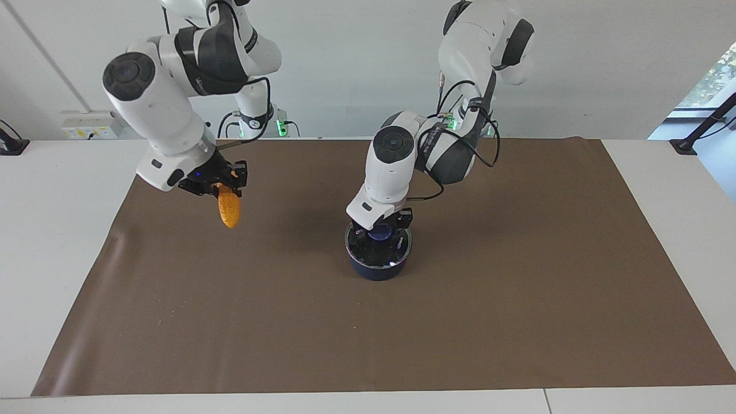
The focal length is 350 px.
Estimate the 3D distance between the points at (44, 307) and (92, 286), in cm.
10.9
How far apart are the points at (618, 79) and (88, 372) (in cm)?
242.4
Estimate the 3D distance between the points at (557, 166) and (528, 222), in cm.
27.8
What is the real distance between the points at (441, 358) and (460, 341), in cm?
6.4
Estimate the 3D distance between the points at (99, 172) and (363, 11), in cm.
116.6
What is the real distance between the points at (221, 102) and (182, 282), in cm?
122.6
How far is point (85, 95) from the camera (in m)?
1.76
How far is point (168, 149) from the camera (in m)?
0.54
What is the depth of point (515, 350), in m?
0.84
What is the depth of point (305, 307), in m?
0.89
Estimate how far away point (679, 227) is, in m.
1.06
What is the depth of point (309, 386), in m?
0.79
